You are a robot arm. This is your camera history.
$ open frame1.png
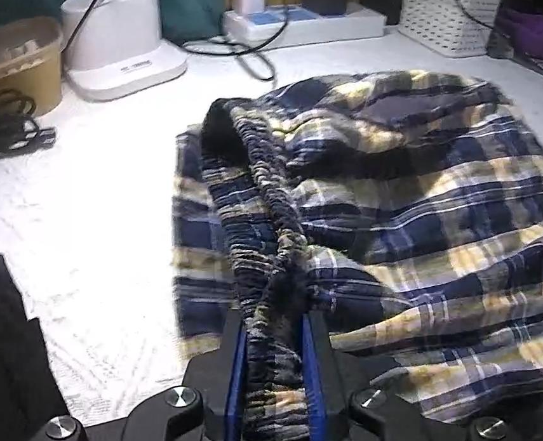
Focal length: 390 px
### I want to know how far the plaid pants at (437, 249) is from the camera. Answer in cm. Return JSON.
{"value_cm": 15.8}

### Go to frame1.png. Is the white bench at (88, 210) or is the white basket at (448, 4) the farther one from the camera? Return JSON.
{"value": "white basket"}

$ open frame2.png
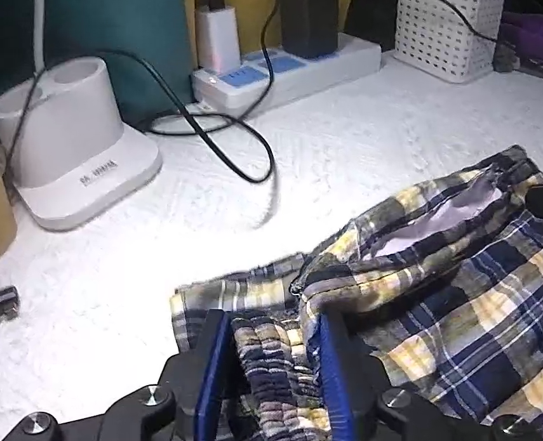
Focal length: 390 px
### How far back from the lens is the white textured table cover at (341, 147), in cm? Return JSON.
{"value_cm": 28.3}

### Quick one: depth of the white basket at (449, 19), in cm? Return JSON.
{"value_cm": 32.4}

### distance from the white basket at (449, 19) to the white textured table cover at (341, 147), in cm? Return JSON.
{"value_cm": 19.9}

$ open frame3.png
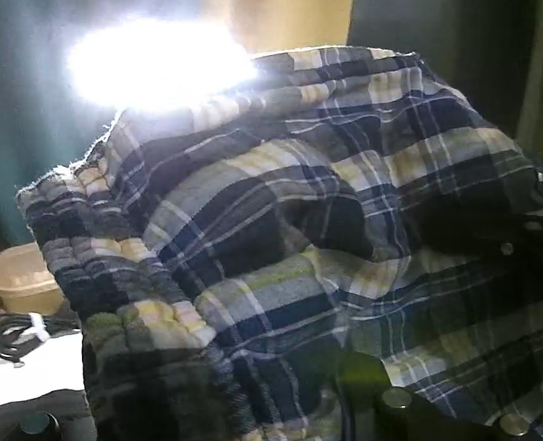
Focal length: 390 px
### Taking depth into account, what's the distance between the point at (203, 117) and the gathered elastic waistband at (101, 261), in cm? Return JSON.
{"value_cm": 5.2}

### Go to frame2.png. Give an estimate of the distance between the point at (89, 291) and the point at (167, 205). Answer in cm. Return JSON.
{"value_cm": 7.6}

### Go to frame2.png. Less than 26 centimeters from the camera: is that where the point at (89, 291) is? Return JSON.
{"value": true}

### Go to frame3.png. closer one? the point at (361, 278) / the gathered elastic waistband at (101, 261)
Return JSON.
{"value": "gathered elastic waistband at (101, 261)"}

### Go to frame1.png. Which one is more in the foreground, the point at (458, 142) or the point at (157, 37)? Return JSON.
{"value": "point at (458, 142)"}

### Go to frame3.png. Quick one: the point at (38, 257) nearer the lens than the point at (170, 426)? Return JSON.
{"value": false}

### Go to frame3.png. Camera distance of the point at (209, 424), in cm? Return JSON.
{"value_cm": 6.7}

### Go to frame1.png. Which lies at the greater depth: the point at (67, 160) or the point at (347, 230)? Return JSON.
{"value": "point at (67, 160)"}

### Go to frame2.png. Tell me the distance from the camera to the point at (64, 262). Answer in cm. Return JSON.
{"value_cm": 20.7}

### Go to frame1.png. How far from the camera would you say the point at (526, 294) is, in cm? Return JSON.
{"value_cm": 14.8}

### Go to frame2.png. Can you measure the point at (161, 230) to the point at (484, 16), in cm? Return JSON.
{"value_cm": 37.0}

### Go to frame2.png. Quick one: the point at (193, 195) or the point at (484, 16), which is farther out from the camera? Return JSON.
{"value": "point at (484, 16)"}

